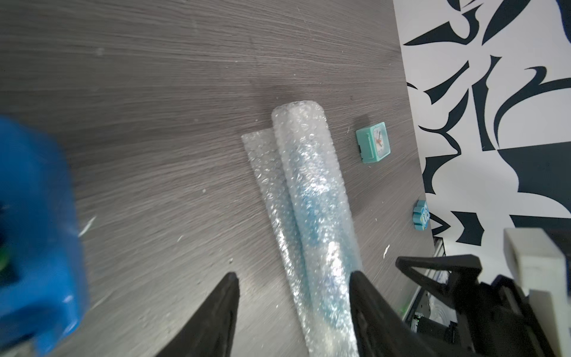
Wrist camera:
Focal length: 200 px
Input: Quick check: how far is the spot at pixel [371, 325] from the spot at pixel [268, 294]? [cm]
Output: Roughly 18.0 centimetres.
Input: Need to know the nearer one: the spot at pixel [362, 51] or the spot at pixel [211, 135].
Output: The spot at pixel [211, 135].
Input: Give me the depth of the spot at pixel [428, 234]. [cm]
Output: Roughly 59.3 centimetres.
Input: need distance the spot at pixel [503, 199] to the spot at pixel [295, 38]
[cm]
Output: Roughly 64.7 centimetres.
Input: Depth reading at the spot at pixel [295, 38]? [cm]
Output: Roughly 28.7 centimetres.
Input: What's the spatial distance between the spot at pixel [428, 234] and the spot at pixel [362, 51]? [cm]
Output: Roughly 51.4 centimetres.
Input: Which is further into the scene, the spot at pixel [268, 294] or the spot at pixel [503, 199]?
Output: The spot at pixel [503, 199].
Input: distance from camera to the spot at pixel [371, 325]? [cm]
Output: Roughly 7.2 centimetres.
